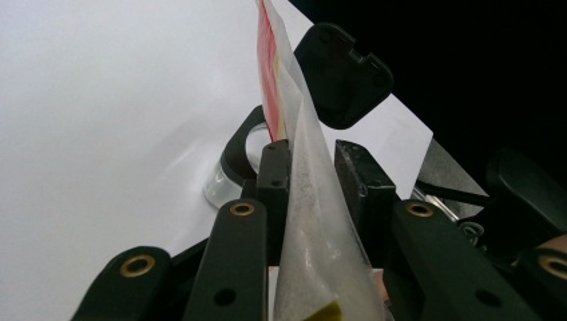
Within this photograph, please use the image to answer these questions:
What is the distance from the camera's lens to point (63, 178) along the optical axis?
0.23 meters

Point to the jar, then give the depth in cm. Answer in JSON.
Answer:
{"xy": [234, 161], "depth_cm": 20.8}

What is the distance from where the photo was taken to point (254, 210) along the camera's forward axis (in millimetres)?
75

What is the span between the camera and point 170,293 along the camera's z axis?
61 mm

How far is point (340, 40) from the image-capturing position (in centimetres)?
19.2

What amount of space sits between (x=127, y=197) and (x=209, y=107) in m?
0.12

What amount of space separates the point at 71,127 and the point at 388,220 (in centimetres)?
27.0

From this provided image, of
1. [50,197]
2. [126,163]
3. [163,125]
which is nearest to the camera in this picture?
[50,197]

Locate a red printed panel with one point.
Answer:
(269,78)

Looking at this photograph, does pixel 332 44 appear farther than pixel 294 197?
Yes

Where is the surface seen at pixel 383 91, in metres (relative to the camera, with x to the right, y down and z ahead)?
(0.070, -0.048, 0.203)

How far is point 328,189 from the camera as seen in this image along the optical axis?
0.282 ft

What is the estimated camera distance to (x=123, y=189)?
24.4 centimetres

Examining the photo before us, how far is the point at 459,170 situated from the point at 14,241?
1.69 meters

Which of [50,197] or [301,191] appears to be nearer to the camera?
[301,191]

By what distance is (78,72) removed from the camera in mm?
267

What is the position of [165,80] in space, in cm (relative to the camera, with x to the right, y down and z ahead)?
(-12.4, -8.4, 30.3)

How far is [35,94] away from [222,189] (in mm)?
178

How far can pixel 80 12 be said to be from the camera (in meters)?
0.29
